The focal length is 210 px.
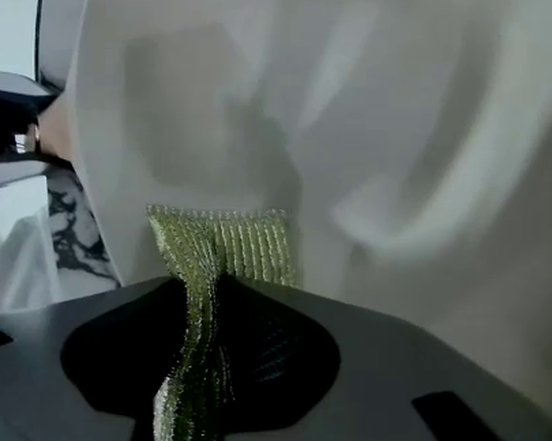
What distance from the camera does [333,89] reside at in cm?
11.7

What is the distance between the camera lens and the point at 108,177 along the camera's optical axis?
95 mm

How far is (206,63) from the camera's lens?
107 mm

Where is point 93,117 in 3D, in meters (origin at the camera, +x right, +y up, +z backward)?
(-0.109, 0.060, -0.082)

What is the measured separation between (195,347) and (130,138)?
0.13 meters

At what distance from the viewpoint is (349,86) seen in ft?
0.37

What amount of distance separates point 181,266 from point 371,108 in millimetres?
136

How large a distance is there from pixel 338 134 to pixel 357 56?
4.9 cm

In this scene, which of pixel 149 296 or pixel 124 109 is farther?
pixel 124 109

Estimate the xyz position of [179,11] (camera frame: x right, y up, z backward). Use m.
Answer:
(-0.052, 0.131, -0.078)

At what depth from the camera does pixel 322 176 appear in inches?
5.40

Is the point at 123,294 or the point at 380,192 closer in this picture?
the point at 123,294

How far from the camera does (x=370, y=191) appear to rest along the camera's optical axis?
126 mm

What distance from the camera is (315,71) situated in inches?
4.56

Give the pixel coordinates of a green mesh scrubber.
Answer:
(221, 253)

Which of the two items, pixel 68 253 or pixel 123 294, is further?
pixel 68 253

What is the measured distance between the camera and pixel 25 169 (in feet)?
0.27

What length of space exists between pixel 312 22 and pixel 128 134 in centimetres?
14.4
